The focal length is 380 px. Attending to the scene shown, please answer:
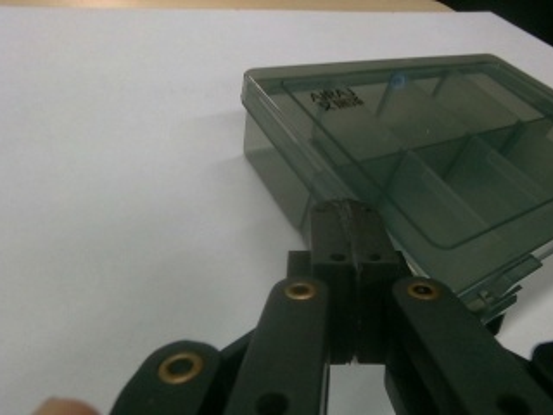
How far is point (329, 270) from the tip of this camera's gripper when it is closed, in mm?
36

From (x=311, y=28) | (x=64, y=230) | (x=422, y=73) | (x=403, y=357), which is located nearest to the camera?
(x=403, y=357)

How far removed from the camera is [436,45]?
37.8 centimetres

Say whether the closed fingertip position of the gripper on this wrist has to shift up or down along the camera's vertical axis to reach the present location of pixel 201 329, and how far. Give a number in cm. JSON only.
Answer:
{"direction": "down", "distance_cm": 3.6}

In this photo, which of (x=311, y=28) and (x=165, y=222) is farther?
(x=311, y=28)

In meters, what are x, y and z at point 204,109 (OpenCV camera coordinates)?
(-0.042, -0.058, 0.227)

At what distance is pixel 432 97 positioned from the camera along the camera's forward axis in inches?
8.28

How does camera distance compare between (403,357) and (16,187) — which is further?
(16,187)

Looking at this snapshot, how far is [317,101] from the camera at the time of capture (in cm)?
18.0

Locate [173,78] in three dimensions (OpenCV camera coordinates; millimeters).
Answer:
(-65, -82, 244)

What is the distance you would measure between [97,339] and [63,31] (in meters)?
0.221

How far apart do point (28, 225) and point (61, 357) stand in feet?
0.192

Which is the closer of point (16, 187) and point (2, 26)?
point (16, 187)

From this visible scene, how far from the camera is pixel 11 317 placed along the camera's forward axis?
0.426 ft

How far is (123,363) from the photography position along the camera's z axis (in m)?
0.125

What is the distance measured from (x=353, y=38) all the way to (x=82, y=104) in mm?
246

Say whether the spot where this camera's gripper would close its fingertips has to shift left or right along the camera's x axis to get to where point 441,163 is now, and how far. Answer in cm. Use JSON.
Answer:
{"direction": "right", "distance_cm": 6.2}

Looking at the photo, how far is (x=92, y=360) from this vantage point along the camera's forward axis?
0.125 m

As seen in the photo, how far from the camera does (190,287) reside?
0.483ft

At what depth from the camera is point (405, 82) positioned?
215 mm

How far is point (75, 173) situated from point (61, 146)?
21mm

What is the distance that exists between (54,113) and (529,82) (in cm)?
28.7

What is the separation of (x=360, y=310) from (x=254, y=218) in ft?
0.346

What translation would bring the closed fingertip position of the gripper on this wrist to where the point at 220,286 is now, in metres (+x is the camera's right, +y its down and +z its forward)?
(-0.040, 0.023, 0.037)

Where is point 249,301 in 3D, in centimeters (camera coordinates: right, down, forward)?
(-1.0, 3.7, 14.7)

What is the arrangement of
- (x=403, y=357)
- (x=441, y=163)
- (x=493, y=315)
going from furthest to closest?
(x=441, y=163)
(x=493, y=315)
(x=403, y=357)

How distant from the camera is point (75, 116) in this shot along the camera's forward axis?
0.203 metres
